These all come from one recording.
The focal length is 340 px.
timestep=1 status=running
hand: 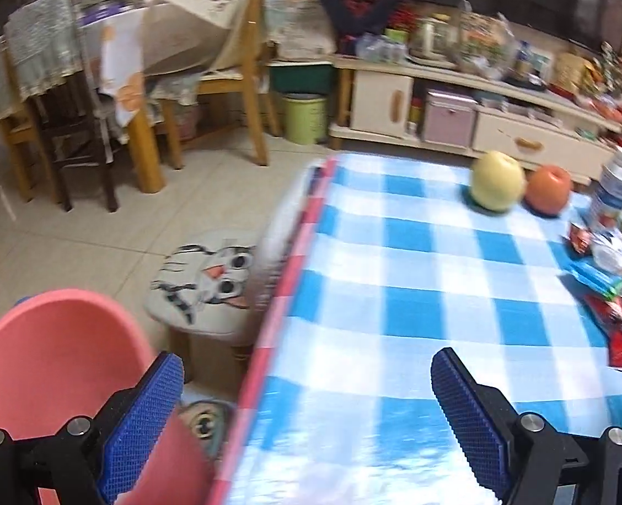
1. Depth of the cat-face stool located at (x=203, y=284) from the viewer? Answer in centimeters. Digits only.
58.1
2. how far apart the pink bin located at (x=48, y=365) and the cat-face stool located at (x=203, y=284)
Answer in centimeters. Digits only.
34.2
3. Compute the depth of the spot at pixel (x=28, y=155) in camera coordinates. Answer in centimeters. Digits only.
140.6
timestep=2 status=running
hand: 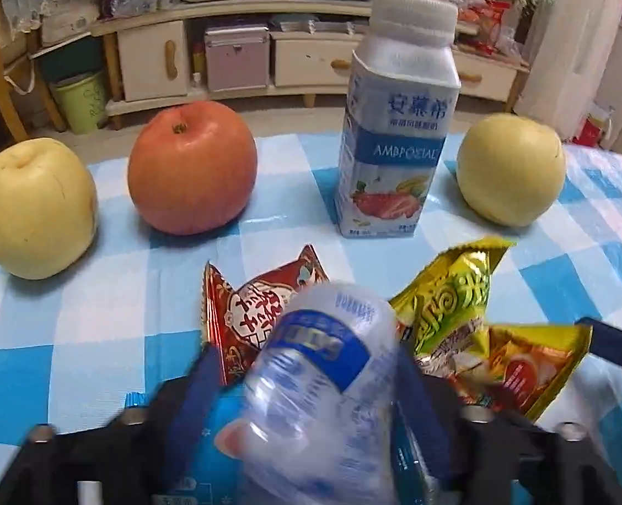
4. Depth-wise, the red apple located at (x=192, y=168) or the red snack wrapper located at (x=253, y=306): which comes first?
red snack wrapper
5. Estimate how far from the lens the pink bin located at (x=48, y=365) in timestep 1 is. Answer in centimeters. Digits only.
25.2
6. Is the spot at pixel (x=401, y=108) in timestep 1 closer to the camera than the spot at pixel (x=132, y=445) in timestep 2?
no
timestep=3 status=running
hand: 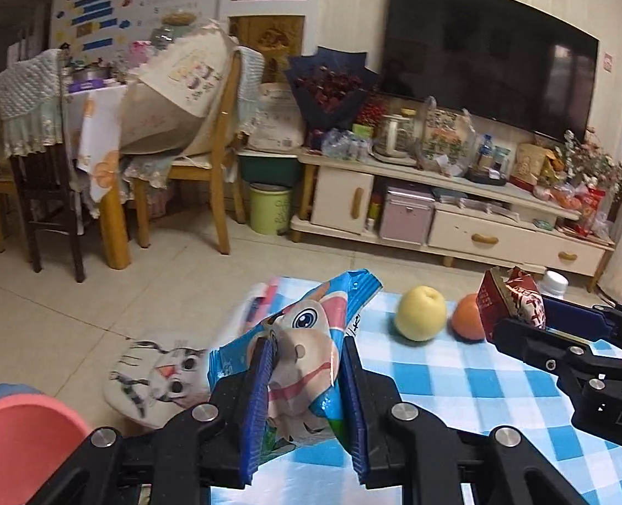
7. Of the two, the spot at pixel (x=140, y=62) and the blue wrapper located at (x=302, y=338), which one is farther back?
spot at pixel (x=140, y=62)
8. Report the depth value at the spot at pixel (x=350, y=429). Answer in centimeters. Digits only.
8.0
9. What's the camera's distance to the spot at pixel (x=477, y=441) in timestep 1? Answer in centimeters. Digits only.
7.1
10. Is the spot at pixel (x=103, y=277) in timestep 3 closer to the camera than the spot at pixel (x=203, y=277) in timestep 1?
no
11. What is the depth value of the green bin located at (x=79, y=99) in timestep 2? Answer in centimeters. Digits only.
100.6
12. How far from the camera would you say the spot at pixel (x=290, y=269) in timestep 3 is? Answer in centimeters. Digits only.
148.7
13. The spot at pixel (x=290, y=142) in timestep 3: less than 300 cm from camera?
yes
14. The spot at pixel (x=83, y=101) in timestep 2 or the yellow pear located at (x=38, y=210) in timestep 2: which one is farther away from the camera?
spot at pixel (x=83, y=101) in timestep 2
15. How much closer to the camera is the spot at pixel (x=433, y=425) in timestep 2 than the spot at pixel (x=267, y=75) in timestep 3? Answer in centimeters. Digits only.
153.3
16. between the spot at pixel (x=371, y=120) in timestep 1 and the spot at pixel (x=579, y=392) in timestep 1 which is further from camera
spot at pixel (x=371, y=120) in timestep 1
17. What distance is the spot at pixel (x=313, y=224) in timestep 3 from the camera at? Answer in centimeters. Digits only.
161.8
